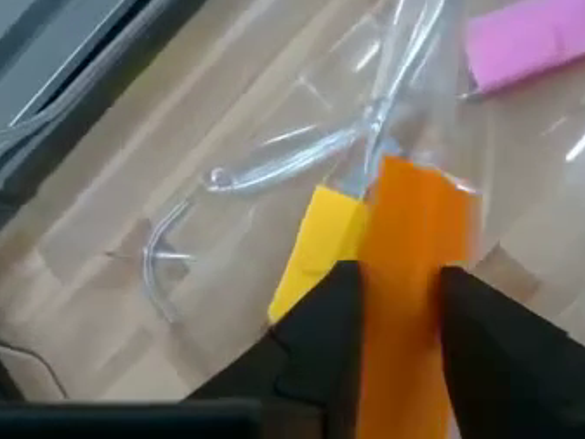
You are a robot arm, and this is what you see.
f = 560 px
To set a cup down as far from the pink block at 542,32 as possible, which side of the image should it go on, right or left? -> left
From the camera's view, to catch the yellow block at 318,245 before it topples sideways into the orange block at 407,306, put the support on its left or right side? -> right
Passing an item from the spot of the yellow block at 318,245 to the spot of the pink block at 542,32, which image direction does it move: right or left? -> right
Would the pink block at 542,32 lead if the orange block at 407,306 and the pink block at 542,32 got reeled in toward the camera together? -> no
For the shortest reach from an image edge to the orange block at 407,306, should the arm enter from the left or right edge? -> right
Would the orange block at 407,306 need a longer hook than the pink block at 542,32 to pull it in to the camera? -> no
